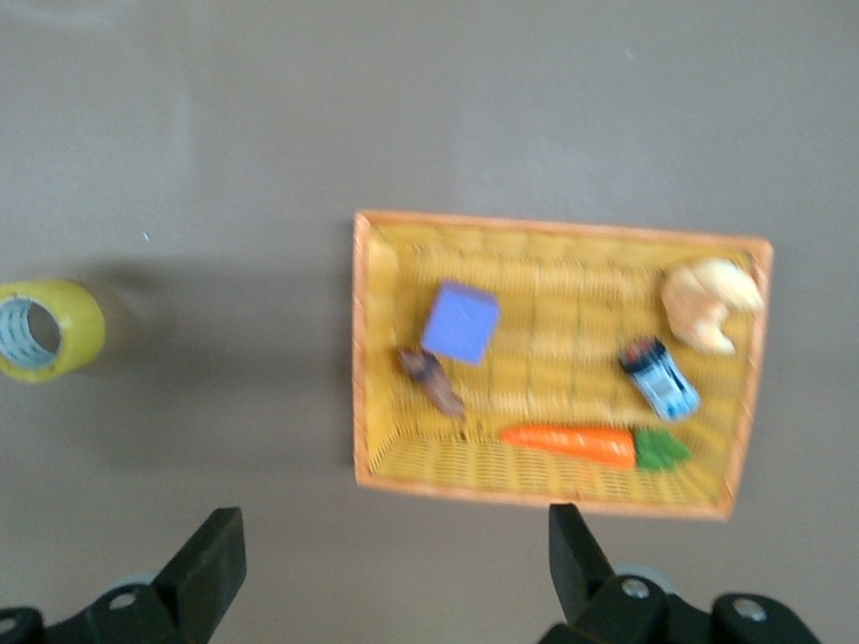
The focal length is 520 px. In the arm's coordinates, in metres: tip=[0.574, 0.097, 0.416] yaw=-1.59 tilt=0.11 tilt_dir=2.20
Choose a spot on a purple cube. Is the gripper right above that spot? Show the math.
Purple cube: pixel (463, 318)
Spot straight below the gripper: (449, 321)
Gap right in the image ≈ 0.014 m
Gap up in the image ≈ 0.002 m
Image right, in the arm's axes = (cos(yaw), sin(yaw)) = (cos(-1.59), sin(-1.59)) = (-0.019, -1.000)
Image up, in the arm's axes = (-sin(yaw), cos(yaw)) = (1.000, -0.019)
Move = gap right · image right + gap up · image up = 0.014 · (-0.019, -1.000) + 0.002 · (1.000, -0.019) = (0.002, -0.014) m
Target = tip + move = (0.574, 0.097) + (0.002, -0.014) = (0.576, 0.083) m
Length of the move = √(0.002² + (-0.014)²) = 0.014 m
Lined up (within 0.02 m)? 0.014 < 0.02, so yes
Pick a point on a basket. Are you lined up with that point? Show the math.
Basket: pixel (573, 287)
Spot straight below the gripper: (449, 321)
Gap right in the image ≈ 0.130 m
Gap up in the image ≈ 0.025 m
Image right, in the arm's axes = (cos(yaw), sin(yaw)) = (cos(-1.59), sin(-1.59)) = (-0.019, -1.000)
Image up, in the arm's axes = (-sin(yaw), cos(yaw)) = (1.000, -0.019)
Move = gap right · image right + gap up · image up = 0.130 · (-0.019, -1.000) + 0.025 · (1.000, -0.019) = (0.023, -0.130) m
Target = tip + move = (0.574, 0.097) + (0.023, -0.130) = (0.597, -0.033) m
Length of the move = √(0.023² + (-0.130)²) = 0.132 m
Lined up (within 0.02 m)? 0.132 ≥ 0.02, so no
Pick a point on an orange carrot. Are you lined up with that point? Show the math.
Orange carrot: pixel (610, 446)
Spot straight below the gripper: (449, 321)
Gap right in the image ≈ 0.169 m
Gap up in the image ≈ -0.142 m
Image right, in the arm's axes = (cos(yaw), sin(yaw)) = (cos(-1.59), sin(-1.59)) = (-0.019, -1.000)
Image up, in the arm's axes = (-sin(yaw), cos(yaw)) = (1.000, -0.019)
Move = gap right · image right + gap up · image up = 0.169 · (-0.019, -1.000) + (-0.142) · (1.000, -0.019) = (-0.145, -0.166) m
Target = tip + move = (0.574, 0.097) + (-0.145, -0.166) = (0.429, -0.069) m
Length of the move = √((-0.145)² + (-0.166)²) = 0.220 m
Lined up (within 0.02 m)? 0.220 ≥ 0.02, so no
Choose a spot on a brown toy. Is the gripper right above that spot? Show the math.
Brown toy: pixel (699, 291)
Spot straight below the gripper: (449, 321)
Gap right in the image ≈ 0.238 m
Gap up in the image ≈ 0.027 m
Image right, in the arm's axes = (cos(yaw), sin(yaw)) = (cos(-1.59), sin(-1.59)) = (-0.019, -1.000)
Image up, in the arm's axes = (-sin(yaw), cos(yaw)) = (1.000, -0.019)
Move = gap right · image right + gap up · image up = 0.238 · (-0.019, -1.000) + 0.027 · (1.000, -0.019) = (0.022, -0.239) m
Target = tip + move = (0.574, 0.097) + (0.022, -0.239) = (0.596, -0.142) m
Length of the move = √(0.022² + (-0.239)²) = 0.240 m
Lined up (within 0.02 m)? 0.240 ≥ 0.02, so no
